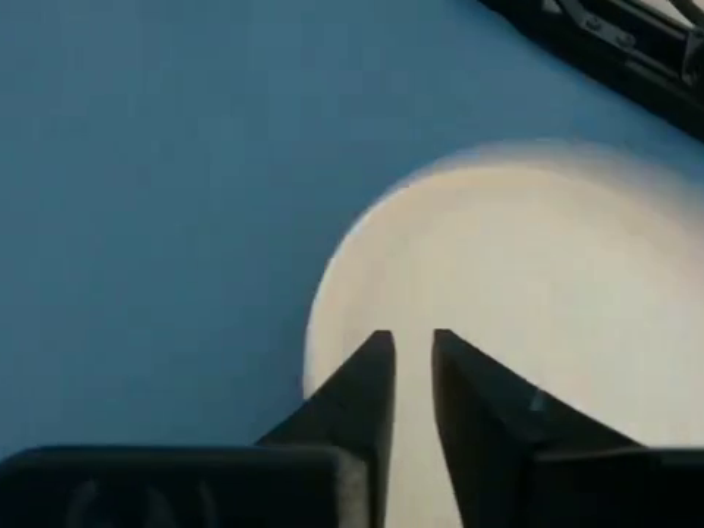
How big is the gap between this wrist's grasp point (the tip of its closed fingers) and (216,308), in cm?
8.1

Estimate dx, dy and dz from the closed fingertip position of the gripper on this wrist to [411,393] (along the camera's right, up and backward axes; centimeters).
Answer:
(0.7, -2.5, -5.4)

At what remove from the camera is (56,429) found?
0.140 meters

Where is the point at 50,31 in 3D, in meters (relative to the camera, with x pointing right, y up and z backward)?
(-0.124, 0.096, -0.200)

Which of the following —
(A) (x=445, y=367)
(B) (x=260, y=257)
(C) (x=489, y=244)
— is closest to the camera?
(A) (x=445, y=367)

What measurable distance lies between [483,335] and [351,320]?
53 millimetres

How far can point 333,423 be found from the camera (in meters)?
0.064

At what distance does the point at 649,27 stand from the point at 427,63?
136 millimetres

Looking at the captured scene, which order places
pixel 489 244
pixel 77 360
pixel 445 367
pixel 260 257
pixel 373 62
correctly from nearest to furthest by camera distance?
pixel 445 367 → pixel 77 360 → pixel 260 257 → pixel 489 244 → pixel 373 62

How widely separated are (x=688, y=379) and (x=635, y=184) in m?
0.099

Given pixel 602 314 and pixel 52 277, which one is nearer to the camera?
pixel 52 277

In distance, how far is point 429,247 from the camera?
197mm

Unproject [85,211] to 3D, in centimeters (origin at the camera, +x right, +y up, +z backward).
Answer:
(-9.4, 1.8, -17.0)

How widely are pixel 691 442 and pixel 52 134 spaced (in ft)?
0.897

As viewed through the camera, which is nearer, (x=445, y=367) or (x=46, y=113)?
(x=445, y=367)

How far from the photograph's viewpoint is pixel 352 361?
0.088m

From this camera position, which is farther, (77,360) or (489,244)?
(489,244)

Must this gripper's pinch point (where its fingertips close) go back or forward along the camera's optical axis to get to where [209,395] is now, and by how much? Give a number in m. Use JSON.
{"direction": "forward", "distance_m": 0.042}

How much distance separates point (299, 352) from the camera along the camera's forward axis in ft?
0.532

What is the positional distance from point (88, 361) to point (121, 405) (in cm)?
1.8

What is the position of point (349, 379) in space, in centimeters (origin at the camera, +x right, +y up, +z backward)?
(0.0, -1.9, -7.9)

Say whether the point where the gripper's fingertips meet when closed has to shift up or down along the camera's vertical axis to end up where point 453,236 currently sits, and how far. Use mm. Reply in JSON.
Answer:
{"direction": "up", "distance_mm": 31}

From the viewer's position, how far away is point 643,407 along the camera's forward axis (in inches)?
7.26

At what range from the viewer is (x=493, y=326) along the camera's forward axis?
0.187m

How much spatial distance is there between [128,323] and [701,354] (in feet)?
0.753

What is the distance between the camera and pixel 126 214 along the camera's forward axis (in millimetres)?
172

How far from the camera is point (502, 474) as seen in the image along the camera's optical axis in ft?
0.215
